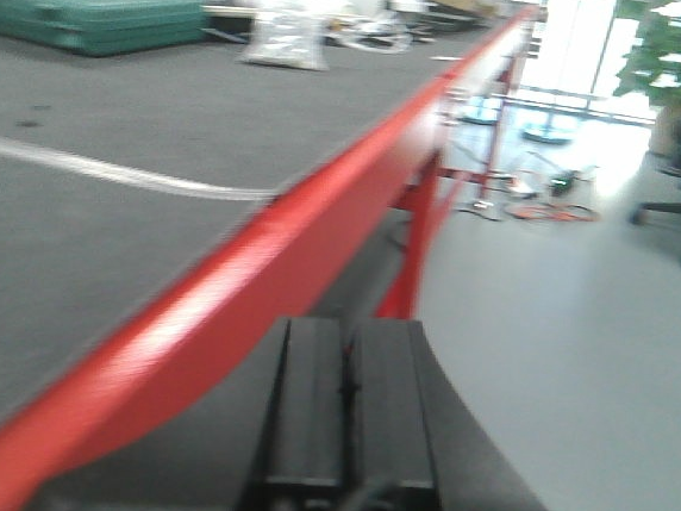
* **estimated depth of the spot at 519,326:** 206 cm
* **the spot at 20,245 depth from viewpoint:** 35 cm
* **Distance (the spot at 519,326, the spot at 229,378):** 208 cm
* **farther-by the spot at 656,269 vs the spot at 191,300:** 226 cm
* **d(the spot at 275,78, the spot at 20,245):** 56 cm
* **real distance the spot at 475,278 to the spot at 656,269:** 86 cm
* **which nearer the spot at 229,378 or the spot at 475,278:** The spot at 229,378
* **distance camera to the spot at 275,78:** 85 cm
